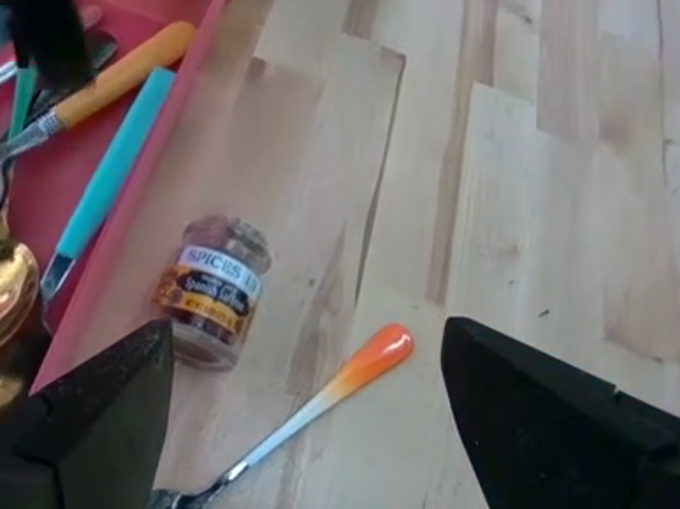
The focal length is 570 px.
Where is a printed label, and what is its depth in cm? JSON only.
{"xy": [213, 286], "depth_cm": 21.6}
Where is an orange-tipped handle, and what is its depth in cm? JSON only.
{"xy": [297, 416], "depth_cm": 24.0}
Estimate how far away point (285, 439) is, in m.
0.235
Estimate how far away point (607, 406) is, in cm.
6.9
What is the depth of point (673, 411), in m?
0.280
